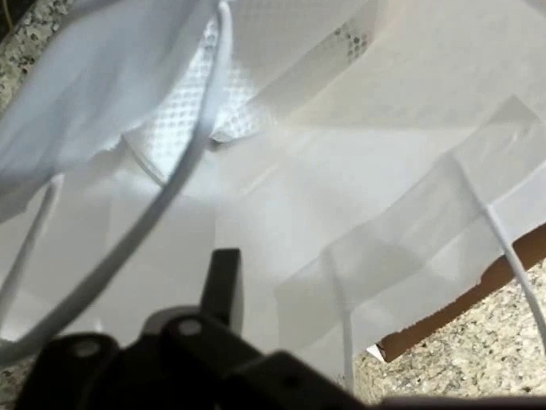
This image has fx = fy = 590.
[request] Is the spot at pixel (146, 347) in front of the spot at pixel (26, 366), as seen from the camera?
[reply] yes
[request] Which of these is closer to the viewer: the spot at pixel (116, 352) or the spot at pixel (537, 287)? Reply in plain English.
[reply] Out of the spot at pixel (116, 352) and the spot at pixel (537, 287), closest to the camera is the spot at pixel (116, 352).
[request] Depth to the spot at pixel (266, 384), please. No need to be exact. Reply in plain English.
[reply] Measured from the camera, the spot at pixel (266, 384) is 9 cm away.
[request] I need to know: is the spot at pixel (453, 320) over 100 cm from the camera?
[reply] no
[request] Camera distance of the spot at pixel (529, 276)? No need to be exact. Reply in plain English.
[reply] The spot at pixel (529, 276) appears at a camera distance of 68 cm.
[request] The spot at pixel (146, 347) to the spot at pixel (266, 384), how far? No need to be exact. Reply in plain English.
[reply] Straight-line distance, the spot at pixel (146, 347) to the spot at pixel (266, 384): 4 cm.
